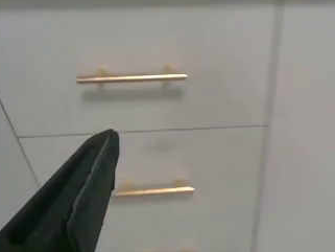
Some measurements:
How far off is the top drawer handle at pixel (x=130, y=76) from whoever took this picture?

50.8 cm

Give me the range from the camera to the spot at (x=40, y=29).

48.1 cm

What depth would a depth sensor at the camera report for the spot at (x=111, y=86)?

52.4 cm

Let me know the depth of the spot at (x=148, y=34).

47.5 cm

Give me the range from the camera to the spot at (x=292, y=78).

50.0 cm

